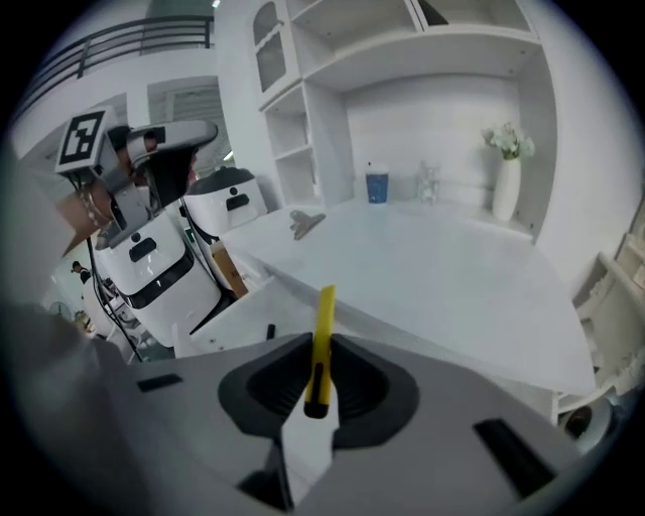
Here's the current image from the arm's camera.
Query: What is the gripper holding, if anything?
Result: The gripper is holding a yellow utility knife.
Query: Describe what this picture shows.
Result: A gripper holds a yellow utility knife in front of a white desk with shelves, a blue cup, a clear glass object and a white vase of flowers, with white robot-like machines to the left.
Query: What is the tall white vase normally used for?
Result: It is normally used for holding and displaying flowers.
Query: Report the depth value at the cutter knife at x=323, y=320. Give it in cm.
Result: About 10.9 centimetres.
